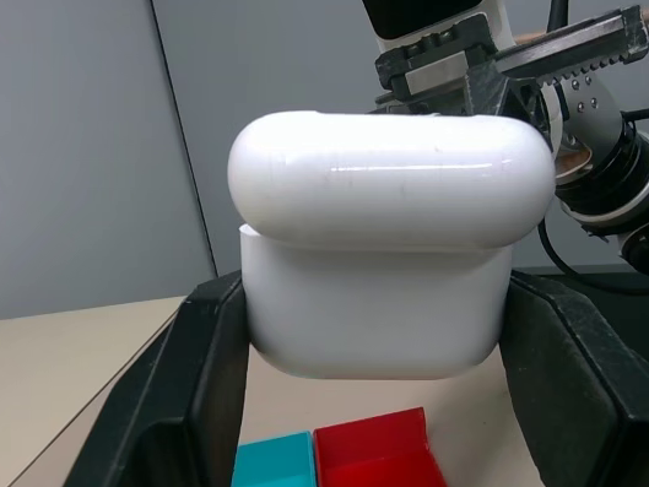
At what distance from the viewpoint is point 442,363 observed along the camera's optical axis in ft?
0.29

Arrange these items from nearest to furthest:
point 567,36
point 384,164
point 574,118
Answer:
point 384,164 < point 567,36 < point 574,118

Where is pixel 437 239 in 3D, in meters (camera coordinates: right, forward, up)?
(0.017, 0.074, 0.001)

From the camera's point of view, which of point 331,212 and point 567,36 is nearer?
point 331,212

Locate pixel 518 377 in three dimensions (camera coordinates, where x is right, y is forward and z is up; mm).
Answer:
(34, 84, -24)

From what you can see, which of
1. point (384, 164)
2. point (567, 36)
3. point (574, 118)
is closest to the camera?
point (384, 164)

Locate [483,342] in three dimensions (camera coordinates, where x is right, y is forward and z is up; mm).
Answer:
(29, 87, -18)

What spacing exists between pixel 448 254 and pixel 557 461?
35 millimetres

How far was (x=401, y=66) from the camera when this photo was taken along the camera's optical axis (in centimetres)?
15.8

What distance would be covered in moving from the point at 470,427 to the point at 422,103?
251 mm

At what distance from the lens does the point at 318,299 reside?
84 mm

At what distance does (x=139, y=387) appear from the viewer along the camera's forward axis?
6.2 cm

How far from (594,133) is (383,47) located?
163mm

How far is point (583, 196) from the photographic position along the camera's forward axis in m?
0.29

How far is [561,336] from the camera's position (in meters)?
0.07

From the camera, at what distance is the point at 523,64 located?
0.489ft

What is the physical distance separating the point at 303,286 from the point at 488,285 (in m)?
0.03

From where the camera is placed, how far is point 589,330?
0.07 metres

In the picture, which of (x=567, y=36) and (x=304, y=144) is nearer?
(x=304, y=144)

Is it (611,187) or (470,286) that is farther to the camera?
(611,187)

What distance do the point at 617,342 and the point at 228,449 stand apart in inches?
2.35

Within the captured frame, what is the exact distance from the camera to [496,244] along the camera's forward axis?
7.6 centimetres

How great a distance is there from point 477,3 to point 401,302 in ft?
0.37
